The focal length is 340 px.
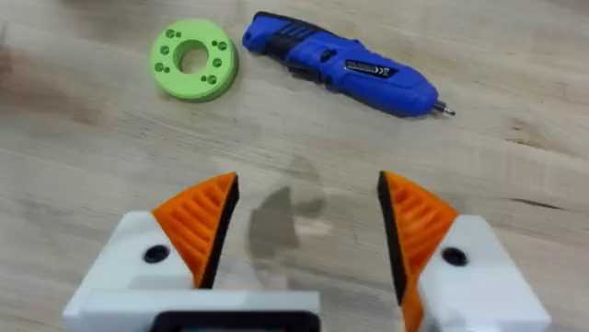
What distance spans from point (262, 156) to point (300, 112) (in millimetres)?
63

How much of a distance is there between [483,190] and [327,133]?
17.3 centimetres

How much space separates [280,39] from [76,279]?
321 mm

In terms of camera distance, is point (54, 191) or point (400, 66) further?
point (54, 191)

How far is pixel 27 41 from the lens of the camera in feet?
1.237

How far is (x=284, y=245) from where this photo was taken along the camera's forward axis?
345 millimetres

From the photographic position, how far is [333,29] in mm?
374

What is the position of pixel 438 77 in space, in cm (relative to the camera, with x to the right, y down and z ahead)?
(15.2, -9.1, 36.5)

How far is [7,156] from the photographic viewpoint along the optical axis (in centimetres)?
36.1

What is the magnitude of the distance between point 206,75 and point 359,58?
0.511 feet

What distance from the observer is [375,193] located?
0.350 metres

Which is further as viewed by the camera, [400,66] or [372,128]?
[372,128]

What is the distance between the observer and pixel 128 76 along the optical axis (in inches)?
14.59

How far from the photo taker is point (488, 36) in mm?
370

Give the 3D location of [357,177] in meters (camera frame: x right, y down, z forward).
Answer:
(0.062, 0.017, 0.353)

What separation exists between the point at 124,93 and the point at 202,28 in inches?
4.38

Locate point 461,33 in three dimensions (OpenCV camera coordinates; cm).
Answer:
(18.0, -14.1, 37.1)

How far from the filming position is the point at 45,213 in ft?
1.156

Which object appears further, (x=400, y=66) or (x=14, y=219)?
(x=14, y=219)

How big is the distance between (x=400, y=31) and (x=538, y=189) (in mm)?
221

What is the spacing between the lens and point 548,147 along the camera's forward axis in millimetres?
354
